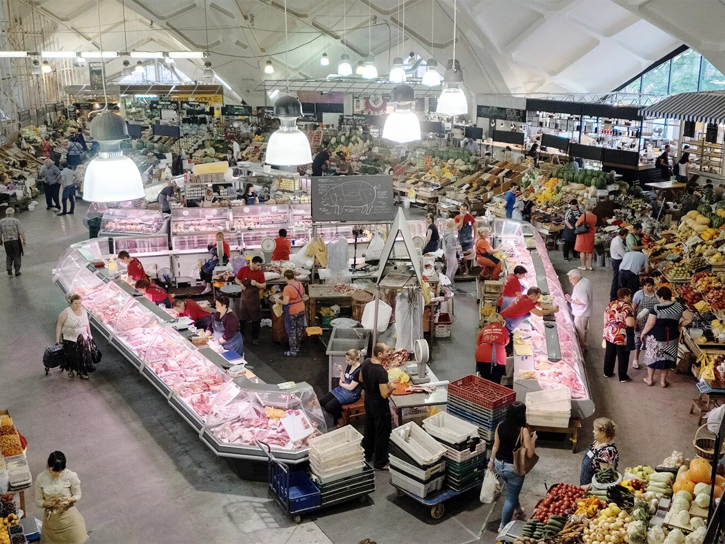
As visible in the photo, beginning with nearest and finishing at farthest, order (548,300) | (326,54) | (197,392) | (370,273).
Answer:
(197,392) < (548,300) < (370,273) < (326,54)

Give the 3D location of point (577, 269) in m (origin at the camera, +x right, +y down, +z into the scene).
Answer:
(4.13, -0.06, 14.45)

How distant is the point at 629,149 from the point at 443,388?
45.3 ft

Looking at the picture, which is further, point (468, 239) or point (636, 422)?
point (468, 239)

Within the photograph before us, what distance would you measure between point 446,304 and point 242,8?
1988cm

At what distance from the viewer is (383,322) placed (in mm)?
9303

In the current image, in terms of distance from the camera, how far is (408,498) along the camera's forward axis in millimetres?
6868

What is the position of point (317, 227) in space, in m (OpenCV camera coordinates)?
(-0.71, -0.70, 11.68)

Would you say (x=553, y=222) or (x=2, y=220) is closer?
(x=2, y=220)

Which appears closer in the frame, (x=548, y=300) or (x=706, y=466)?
(x=706, y=466)

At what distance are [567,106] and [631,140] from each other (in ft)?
6.87

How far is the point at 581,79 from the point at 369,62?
904cm

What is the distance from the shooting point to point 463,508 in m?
6.71

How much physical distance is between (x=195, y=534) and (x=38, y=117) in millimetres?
31237

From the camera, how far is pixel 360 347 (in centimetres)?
894

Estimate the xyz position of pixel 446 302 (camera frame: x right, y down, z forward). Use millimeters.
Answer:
(1247, 447, 11111)

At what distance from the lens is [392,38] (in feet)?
92.7

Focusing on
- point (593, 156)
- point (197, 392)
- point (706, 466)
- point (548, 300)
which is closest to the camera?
point (706, 466)

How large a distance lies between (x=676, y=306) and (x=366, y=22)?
68.8 feet

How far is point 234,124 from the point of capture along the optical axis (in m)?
29.5

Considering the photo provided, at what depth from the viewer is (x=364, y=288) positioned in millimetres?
10924

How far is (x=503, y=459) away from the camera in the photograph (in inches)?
243

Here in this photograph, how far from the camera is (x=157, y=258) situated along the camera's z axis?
12820 millimetres
